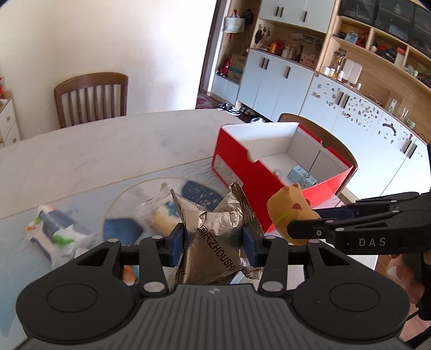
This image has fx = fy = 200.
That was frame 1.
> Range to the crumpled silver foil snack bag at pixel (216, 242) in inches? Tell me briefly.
Looks like 5.3 inches.
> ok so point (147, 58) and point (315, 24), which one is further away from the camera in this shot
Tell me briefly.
Probably point (315, 24).
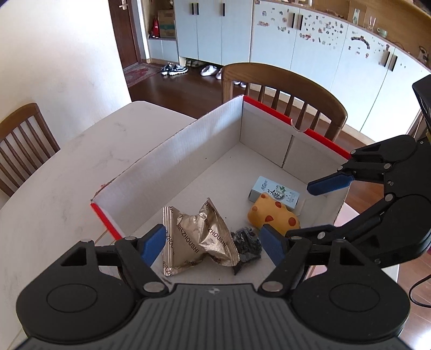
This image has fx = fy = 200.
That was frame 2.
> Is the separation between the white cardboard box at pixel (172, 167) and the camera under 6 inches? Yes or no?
no
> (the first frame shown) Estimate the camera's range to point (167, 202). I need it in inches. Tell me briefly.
Roughly 12.1 inches.
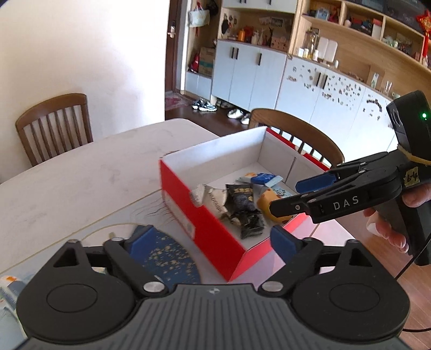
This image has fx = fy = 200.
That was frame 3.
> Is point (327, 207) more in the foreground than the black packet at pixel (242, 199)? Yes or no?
yes
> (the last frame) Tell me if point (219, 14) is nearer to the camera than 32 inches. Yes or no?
no
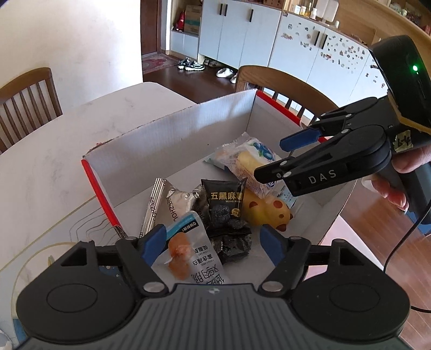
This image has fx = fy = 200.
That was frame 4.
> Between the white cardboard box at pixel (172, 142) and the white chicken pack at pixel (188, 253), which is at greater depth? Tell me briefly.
The white cardboard box, I'd say.
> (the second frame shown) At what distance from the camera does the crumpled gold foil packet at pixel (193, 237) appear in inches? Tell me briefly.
9.5 inches or so.
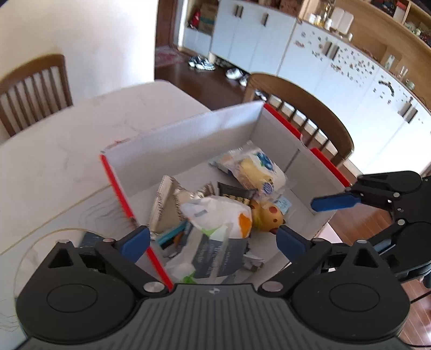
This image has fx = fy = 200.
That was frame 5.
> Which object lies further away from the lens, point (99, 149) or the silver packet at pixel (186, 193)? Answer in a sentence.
I'd go with point (99, 149).
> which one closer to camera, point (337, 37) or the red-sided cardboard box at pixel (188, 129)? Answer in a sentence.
The red-sided cardboard box at pixel (188, 129) is closer.
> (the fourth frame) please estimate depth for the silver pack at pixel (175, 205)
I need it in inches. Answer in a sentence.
The depth is 9.3 inches.
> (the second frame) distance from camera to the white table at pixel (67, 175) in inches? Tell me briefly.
Around 14.0 inches.
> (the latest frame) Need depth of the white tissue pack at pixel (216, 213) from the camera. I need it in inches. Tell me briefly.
Maybe 8.1 inches.
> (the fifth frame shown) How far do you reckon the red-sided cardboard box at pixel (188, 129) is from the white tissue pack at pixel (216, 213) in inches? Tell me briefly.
Roughly 5.2 inches in a straight line.
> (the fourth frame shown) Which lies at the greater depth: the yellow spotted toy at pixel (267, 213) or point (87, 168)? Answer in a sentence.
The yellow spotted toy at pixel (267, 213) is more distant.
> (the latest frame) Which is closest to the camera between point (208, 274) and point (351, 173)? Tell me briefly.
Point (208, 274), by the look of it.
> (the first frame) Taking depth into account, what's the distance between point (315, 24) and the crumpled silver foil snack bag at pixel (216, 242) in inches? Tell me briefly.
Somewhere around 93.9 inches.
